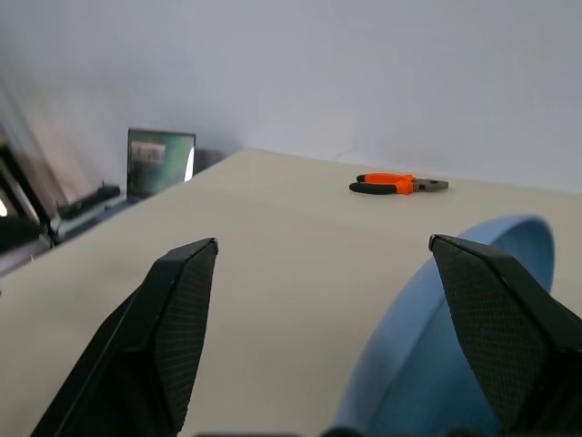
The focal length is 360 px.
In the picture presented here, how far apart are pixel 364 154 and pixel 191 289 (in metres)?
0.629

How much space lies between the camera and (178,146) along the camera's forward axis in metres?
0.932

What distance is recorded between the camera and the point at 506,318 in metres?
0.070

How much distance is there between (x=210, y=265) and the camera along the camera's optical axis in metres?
0.098

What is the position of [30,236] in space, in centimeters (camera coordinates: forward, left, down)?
(29.1, 20.9, 1.4)

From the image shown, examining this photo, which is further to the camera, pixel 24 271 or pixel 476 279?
pixel 24 271

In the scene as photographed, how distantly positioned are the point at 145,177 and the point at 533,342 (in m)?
1.080

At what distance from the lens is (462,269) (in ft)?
0.290

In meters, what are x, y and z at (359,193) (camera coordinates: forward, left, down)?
(0.591, -0.121, -0.042)

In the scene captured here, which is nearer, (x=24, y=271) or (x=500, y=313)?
(x=500, y=313)

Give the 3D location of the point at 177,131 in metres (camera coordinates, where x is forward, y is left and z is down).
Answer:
(1.021, 0.309, -0.250)

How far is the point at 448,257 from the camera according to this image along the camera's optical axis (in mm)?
97

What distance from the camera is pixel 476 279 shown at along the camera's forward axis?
0.081m

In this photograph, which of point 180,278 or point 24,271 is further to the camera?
point 24,271

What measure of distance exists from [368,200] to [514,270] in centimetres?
50.0

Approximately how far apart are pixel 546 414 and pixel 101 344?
7.9 cm

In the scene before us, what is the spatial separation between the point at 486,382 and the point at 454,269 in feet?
0.090

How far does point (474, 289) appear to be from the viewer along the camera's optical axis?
8.2cm

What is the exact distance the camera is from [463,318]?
87 millimetres

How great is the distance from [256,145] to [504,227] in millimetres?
735

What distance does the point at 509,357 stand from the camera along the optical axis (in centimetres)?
6.9
